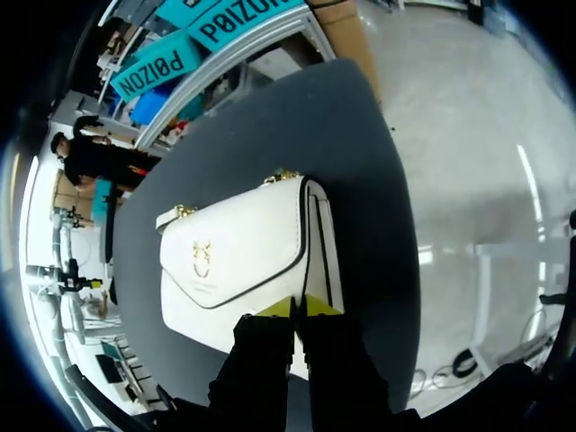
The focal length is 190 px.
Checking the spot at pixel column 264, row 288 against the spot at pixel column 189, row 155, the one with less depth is the spot at pixel column 264, row 288.
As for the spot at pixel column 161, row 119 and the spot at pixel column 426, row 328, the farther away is the spot at pixel column 426, row 328.
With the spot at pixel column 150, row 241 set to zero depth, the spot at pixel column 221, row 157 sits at -9 cm.
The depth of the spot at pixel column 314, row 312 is 9 cm.
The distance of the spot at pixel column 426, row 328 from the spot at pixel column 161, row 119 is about 156 cm.
